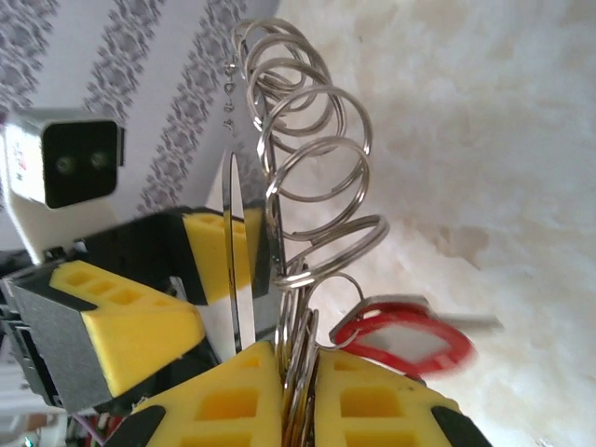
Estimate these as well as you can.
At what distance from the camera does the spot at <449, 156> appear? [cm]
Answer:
about 28.6 centimeters
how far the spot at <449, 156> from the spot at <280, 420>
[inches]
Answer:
about 10.6 inches
